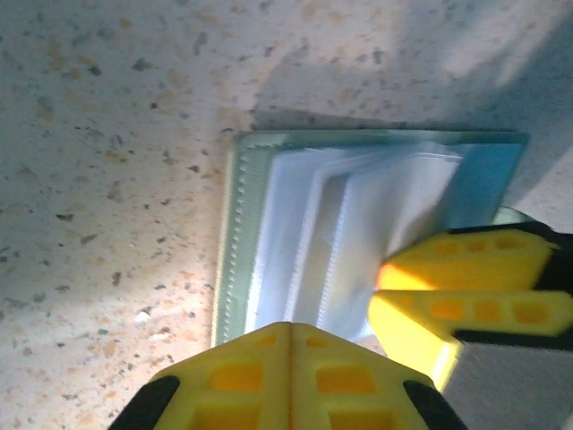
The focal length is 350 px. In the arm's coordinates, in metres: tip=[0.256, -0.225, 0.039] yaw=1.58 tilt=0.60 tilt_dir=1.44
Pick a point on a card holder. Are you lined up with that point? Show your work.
Card holder: at (358, 216)
Spot straight below the gripper: (244, 284)
Gap right in the picture ≈ 0.044 m
Gap up in the picture ≈ 0.012 m
Picture right, in the arm's axes = (cos(yaw), sin(yaw)) = (cos(1.58), sin(1.58)) = (-0.009, 1.000)
Picture up, in the arm's axes = (-sin(yaw), cos(yaw)) = (-1.000, -0.009)
Move = gap right * picture right + gap up * picture up = 0.044 * (-0.009, 1.000) + 0.012 * (-1.000, -0.009) = (-0.012, 0.044) m
Target = tip + move = (0.256, -0.225) + (-0.012, 0.044) = (0.244, -0.181) m
Length of the move = sqrt((-0.012)^2 + 0.044^2) = 0.046 m
Lined up (within 0.02 m)? 0.046 >= 0.02, so no
